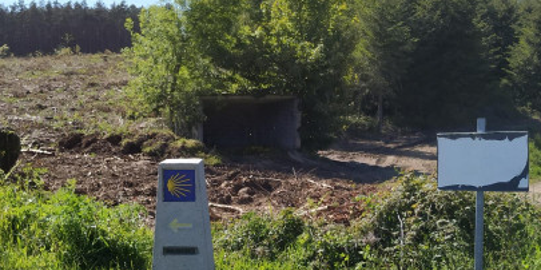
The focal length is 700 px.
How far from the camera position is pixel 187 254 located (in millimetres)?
5859

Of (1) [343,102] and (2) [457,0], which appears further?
(2) [457,0]

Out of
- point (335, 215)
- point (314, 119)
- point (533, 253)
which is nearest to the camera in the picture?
point (533, 253)

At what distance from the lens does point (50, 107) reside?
2605 cm

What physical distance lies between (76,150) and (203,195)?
14116 millimetres

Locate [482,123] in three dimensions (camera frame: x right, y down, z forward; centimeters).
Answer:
(174, -9, 575)

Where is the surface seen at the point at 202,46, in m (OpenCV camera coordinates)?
(-2.24, -2.91, 22.91)

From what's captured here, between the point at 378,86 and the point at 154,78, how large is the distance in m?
15.8

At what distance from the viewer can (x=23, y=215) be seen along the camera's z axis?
327 inches

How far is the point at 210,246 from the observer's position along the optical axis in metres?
5.91

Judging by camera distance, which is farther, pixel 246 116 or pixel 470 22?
pixel 470 22

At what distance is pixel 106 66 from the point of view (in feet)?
138

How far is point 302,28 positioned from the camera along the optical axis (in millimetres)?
24993

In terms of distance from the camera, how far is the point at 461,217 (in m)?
7.84

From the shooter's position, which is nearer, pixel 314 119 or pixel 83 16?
pixel 314 119

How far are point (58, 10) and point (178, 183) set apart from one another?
56.7 m

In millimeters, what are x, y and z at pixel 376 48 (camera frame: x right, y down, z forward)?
(5204, -4247, 34709)

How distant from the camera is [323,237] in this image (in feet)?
26.4

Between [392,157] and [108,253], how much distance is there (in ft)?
70.4

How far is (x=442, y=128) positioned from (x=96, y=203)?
30.1m

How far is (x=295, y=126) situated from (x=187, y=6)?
533cm

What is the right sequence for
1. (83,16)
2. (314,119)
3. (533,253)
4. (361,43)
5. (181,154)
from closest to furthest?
(533,253) → (181,154) → (314,119) → (361,43) → (83,16)

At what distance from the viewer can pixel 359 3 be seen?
3650 cm
